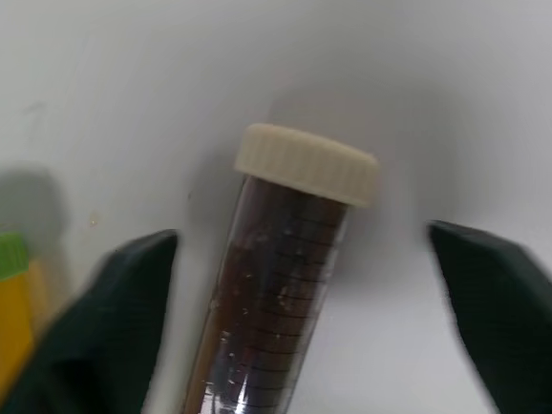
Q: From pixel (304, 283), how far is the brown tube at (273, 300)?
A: 8 mm.
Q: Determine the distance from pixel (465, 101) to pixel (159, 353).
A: 98 mm.
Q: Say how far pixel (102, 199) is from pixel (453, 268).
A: 95 mm.
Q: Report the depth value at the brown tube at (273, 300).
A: 90 mm.
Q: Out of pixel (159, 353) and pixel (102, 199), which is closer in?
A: Pixel (159, 353).
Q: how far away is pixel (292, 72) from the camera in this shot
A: 103 mm.
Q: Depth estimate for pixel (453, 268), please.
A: 86 mm.
